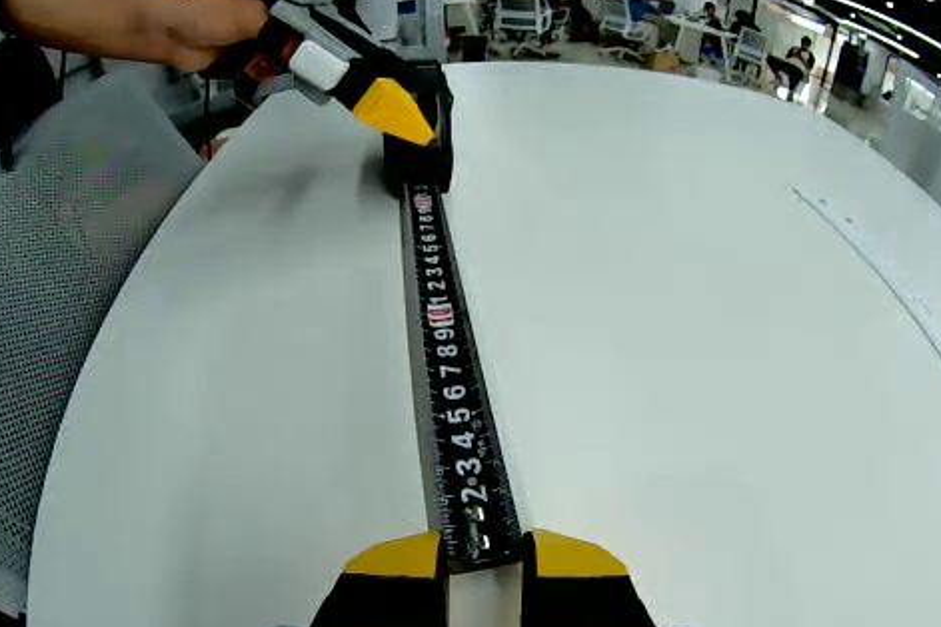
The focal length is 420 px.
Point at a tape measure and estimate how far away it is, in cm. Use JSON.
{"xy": [462, 454], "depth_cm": 13.4}
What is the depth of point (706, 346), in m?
0.176
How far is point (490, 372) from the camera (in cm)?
16.9
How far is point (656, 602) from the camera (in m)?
0.107
